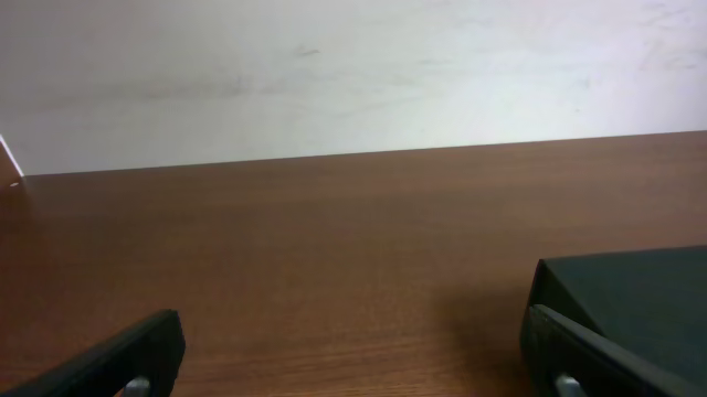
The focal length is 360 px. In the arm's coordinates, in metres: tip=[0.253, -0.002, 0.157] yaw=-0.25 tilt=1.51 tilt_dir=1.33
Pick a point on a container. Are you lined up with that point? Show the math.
Container: pixel (640, 298)
Where the gripper would land if it went straight down: below the picture
Offset right in the picture ≈ 0.167 m
Offset up in the picture ≈ 0.090 m
Picture right, in the arm's axes = (cos(yaw), sin(yaw)) = (cos(-0.25), sin(-0.25)) = (0.969, -0.247)
Picture up, in the arm's axes = (-sin(yaw), cos(yaw)) = (0.247, 0.969)
Move = offset right × picture right + offset up × picture up = 0.167 × (0.969, -0.247) + 0.090 × (0.247, 0.969) = (0.184, 0.046) m
Goal = tip + move = (0.253, -0.002) + (0.184, 0.046) = (0.437, 0.044) m
Distance to move = √(0.184² + 0.046²) = 0.190 m
Lined up (within 0.02 m)? 0.190 ≥ 0.02, so no
